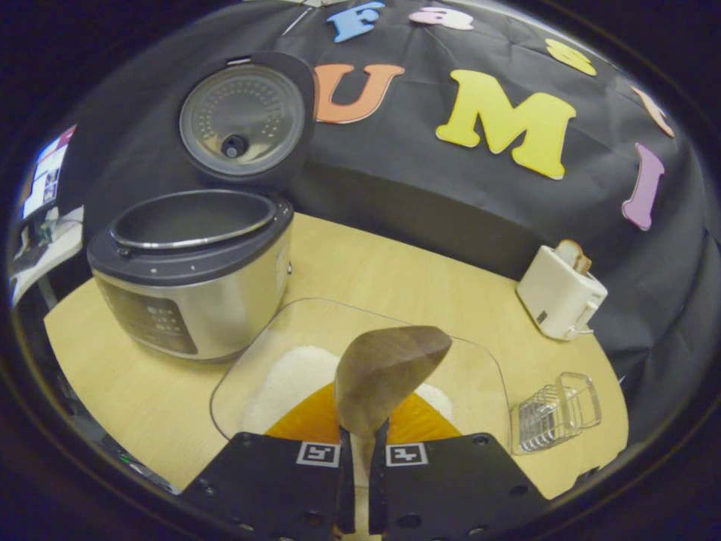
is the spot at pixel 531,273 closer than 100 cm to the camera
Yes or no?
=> yes
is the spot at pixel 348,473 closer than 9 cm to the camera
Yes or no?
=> yes
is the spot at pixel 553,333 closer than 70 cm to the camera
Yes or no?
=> yes
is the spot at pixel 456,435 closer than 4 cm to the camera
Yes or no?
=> no
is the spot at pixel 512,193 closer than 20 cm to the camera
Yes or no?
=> no
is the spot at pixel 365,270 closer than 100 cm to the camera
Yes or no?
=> yes
